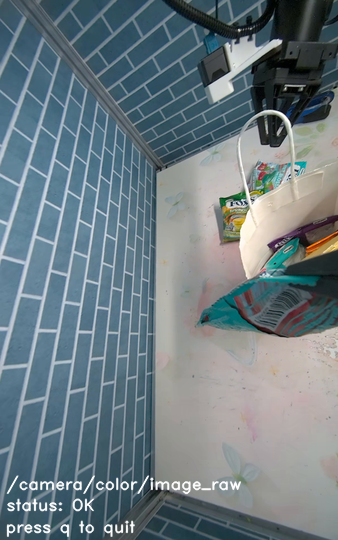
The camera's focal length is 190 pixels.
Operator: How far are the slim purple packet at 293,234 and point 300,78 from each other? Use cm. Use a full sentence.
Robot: The slim purple packet at 293,234 and point 300,78 sit about 25.0 cm from each other.
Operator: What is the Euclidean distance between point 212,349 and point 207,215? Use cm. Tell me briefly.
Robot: As the crow flies, point 212,349 to point 207,215 is 45.6 cm.
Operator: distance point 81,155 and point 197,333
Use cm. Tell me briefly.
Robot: The distance from point 81,155 to point 197,333 is 61.2 cm.
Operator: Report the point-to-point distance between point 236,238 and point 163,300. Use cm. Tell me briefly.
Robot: distance from point 236,238 to point 163,300 is roughly 30.9 cm
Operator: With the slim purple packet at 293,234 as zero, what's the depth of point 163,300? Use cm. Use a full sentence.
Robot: Along the optical axis, point 163,300 is offset behind the slim purple packet at 293,234 by 27.4 cm.
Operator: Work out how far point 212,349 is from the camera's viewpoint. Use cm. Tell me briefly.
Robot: The depth of point 212,349 is 53.6 cm.
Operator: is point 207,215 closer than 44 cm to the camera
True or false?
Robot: false
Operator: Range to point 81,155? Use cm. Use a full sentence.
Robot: By my estimate, point 81,155 is 58.3 cm from the camera.
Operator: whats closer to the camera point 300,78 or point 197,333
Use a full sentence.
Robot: Checking point 300,78 against point 197,333, the one with less depth is point 300,78.
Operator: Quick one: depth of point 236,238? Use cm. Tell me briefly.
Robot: The distance between the lens and point 236,238 is 58.3 cm.
